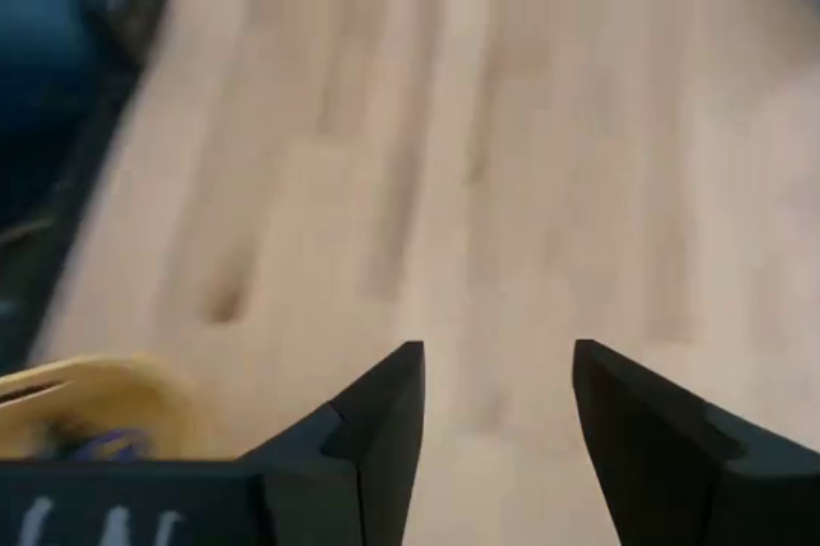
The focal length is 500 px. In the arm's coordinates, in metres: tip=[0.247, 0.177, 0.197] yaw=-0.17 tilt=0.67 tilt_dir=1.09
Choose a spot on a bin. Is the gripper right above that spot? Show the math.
Bin: pixel (93, 398)
Going straight down, the gripper lands at: (386, 395)
Error right in the image ≈ -0.145 m
Error up in the image ≈ -0.005 m
Image right, in the arm's axes = (cos(yaw), sin(yaw)) = (cos(-0.17), sin(-0.17)) = (0.986, -0.169)
Image up, in the arm's axes = (-sin(yaw), cos(yaw)) = (0.169, 0.986)
Move = error right * image right + error up * image up = -0.145 * (0.986, -0.169) + (-0.005) * (0.169, 0.986) = (-0.144, 0.020) m
New position = tip + move = (0.247, 0.177) + (-0.144, 0.020) = (0.103, 0.197) m
Distance to move = sqrt((-0.144)^2 + 0.020^2) = 0.145 m
Lined up (within 0.02 m)? 0.145 >= 0.02, so no
